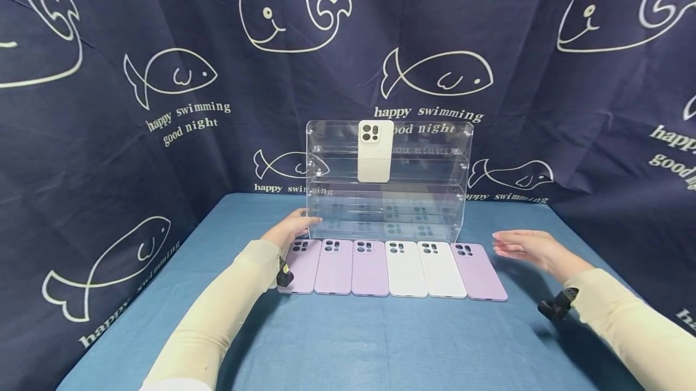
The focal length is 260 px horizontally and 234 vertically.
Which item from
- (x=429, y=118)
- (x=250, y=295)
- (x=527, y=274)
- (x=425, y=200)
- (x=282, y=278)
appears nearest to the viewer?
(x=250, y=295)

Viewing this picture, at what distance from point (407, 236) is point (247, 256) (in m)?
0.382

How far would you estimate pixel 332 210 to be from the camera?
72.1 cm

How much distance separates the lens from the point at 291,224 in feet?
1.743

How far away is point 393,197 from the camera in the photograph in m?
0.770

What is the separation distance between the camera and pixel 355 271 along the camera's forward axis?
1.810 ft

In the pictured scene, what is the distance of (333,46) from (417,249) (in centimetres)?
52.9

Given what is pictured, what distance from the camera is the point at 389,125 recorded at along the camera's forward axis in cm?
54.8

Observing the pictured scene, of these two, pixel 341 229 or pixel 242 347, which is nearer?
pixel 242 347

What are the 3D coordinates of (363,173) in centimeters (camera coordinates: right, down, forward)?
(4.9, -5.6, 59.6)

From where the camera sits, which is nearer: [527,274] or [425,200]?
[527,274]

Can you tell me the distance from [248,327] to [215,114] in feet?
1.925

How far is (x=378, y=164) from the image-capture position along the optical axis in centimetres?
58.4

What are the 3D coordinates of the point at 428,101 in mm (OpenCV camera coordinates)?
(205, -247, 605)

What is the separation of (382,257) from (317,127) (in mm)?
531

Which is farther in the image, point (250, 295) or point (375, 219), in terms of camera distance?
point (375, 219)

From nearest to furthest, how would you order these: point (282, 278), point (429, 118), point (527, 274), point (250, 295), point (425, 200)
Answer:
point (250, 295)
point (282, 278)
point (527, 274)
point (429, 118)
point (425, 200)

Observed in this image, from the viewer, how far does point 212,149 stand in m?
0.747

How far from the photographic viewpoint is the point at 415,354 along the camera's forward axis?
415 mm

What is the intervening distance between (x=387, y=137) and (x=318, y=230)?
30.8 cm

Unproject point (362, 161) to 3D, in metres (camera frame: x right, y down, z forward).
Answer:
(0.047, -0.085, 0.586)

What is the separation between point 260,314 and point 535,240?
0.529m

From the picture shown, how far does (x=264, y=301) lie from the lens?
0.505 metres
